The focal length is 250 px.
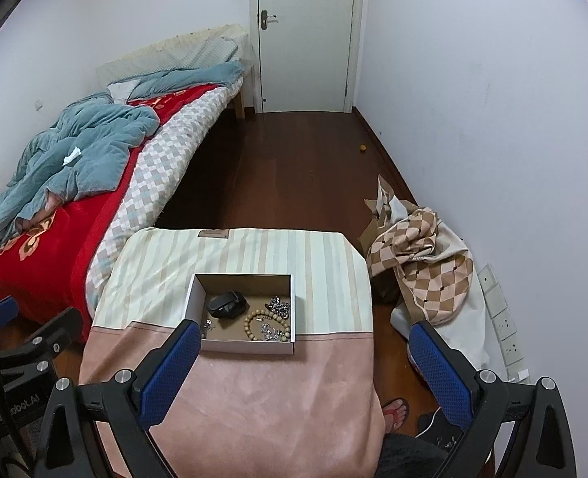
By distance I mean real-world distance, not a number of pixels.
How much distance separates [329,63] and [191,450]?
8.161 feet

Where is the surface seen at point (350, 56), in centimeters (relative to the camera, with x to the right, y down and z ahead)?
(47.5, -161.8, 175.2)

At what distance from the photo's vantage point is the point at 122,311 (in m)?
0.424

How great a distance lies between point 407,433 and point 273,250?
0.737m

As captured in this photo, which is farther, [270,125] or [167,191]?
[270,125]

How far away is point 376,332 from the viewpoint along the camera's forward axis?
2.728 ft

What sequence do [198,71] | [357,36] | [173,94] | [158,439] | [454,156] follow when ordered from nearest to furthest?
[158,439] < [454,156] < [173,94] < [198,71] < [357,36]

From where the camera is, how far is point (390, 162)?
148.3 cm

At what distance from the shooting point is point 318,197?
134.9cm

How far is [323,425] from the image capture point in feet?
1.002

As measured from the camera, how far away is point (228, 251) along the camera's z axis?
525mm

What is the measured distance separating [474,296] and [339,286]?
563mm

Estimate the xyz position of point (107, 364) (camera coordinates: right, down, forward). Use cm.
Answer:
(-36.1, 23.1, 33.5)

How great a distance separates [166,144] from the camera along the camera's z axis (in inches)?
32.96

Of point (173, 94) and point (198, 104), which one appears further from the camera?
point (173, 94)

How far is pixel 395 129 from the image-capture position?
4.479 feet

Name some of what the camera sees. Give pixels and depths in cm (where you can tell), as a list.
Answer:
- black case (225, 304): 39.5 cm
- white cardboard box (248, 346): 35.5 cm
- wooden bead bracelet (261, 320)

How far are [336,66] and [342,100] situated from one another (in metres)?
0.362
